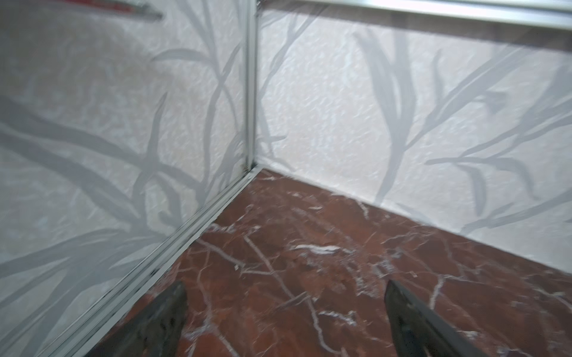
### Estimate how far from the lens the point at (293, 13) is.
Roughly 431 millimeters.

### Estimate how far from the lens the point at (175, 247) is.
Roughly 421 millimeters.

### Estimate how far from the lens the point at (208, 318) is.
Roughly 282 millimeters.

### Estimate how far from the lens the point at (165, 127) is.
Roughly 354 millimeters.

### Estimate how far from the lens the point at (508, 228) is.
Roughly 453 millimeters.

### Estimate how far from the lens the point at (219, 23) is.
Roughly 400 millimeters.

